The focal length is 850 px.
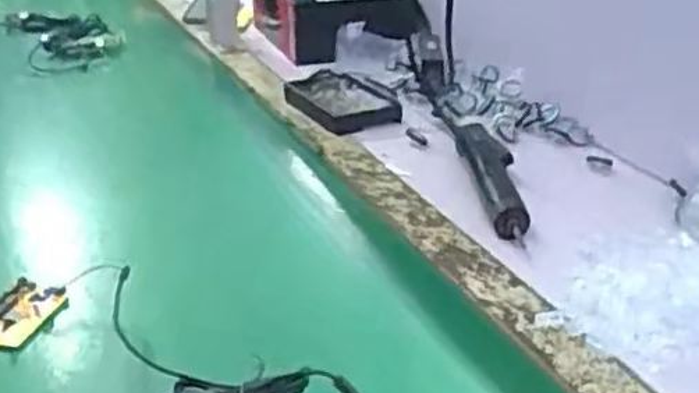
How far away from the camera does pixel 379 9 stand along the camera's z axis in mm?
1251

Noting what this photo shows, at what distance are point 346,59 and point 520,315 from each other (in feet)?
2.33

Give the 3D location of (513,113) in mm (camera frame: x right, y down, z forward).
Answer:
(195, -99, 1021)

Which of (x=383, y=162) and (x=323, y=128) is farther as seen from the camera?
(x=323, y=128)

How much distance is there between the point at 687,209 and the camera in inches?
31.00

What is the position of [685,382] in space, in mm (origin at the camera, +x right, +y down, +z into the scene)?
(233, 129, 583)

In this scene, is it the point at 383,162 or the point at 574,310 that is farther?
the point at 383,162

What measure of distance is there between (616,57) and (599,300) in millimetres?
677

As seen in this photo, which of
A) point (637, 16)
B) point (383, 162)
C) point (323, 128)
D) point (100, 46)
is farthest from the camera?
point (100, 46)

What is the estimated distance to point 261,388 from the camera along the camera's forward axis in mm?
547

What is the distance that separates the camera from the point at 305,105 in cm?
107.3

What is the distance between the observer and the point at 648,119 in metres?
1.27

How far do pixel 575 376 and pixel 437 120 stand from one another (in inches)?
19.90

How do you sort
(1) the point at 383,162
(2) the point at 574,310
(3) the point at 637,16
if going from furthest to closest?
1. (3) the point at 637,16
2. (1) the point at 383,162
3. (2) the point at 574,310

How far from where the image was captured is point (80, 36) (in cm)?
137.9

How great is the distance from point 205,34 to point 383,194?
699 mm

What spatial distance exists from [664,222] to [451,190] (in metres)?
0.23

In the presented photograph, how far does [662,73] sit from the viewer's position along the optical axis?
3.959 feet

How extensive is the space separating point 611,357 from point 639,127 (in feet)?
2.45

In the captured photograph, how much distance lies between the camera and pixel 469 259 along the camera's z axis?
73.6 centimetres

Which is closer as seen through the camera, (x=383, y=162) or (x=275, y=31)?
(x=383, y=162)

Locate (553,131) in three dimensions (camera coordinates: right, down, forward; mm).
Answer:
(241, -76, 1010)

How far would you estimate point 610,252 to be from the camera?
727 mm
